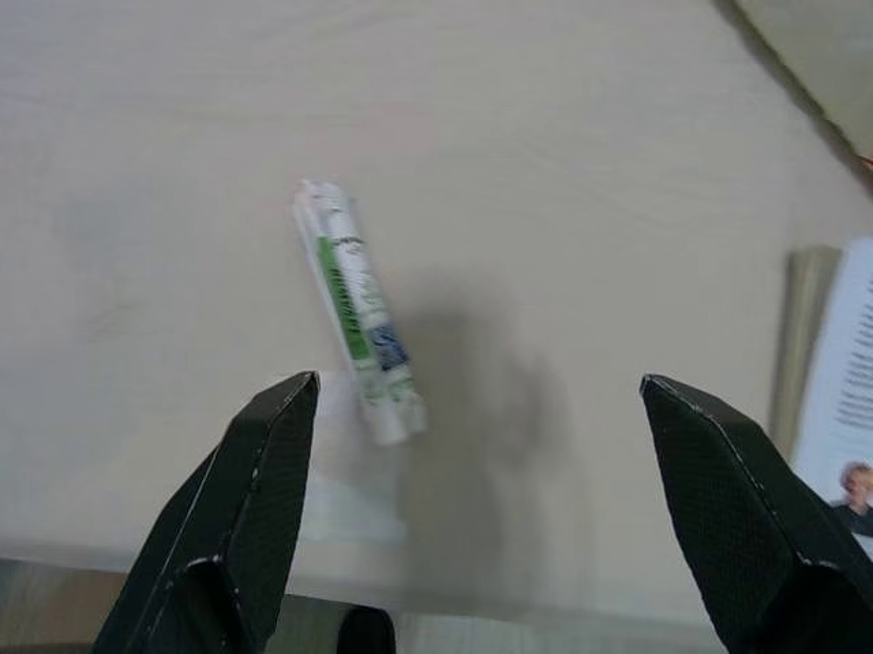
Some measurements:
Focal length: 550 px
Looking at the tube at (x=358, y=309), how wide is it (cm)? 2.8cm
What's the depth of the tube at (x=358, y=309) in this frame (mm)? 269mm
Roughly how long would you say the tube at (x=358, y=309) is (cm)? 14.6cm
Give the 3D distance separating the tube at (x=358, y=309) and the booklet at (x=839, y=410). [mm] 229mm
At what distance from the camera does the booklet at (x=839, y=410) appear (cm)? 25.2cm
